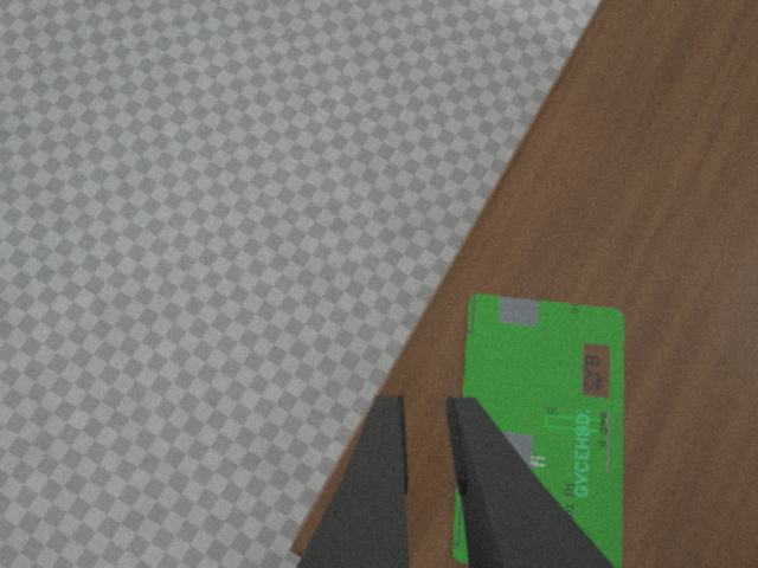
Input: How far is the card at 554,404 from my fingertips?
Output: Approximately 3.2 inches.
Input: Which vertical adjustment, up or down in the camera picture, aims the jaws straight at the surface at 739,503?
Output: Down, in the camera frame.
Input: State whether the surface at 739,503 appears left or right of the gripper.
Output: The surface at 739,503? right.
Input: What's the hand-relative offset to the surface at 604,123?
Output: That's 2.9 inches right, 1.3 inches up and 4.6 inches forward.
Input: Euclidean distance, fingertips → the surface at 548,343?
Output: It measures 3.3 inches.
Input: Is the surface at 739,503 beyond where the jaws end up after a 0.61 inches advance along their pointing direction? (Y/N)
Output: Y
